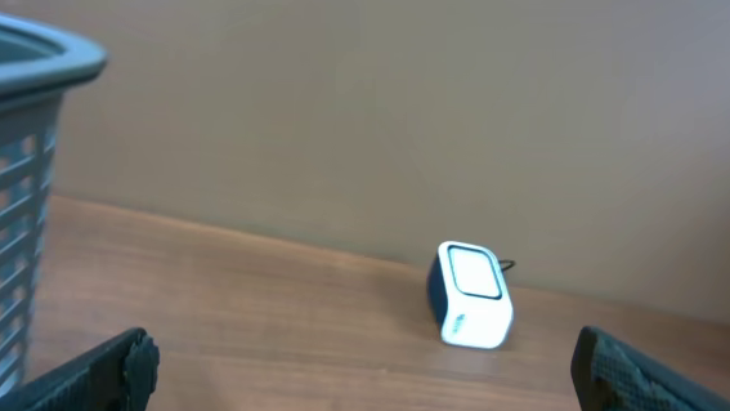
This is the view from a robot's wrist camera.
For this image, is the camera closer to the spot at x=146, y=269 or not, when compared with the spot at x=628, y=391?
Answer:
no
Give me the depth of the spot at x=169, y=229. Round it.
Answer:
approx. 59 cm
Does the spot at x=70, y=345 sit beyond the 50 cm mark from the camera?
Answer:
no
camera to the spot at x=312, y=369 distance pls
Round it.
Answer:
approx. 43 cm
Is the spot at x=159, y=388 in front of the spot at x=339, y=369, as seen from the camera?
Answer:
yes
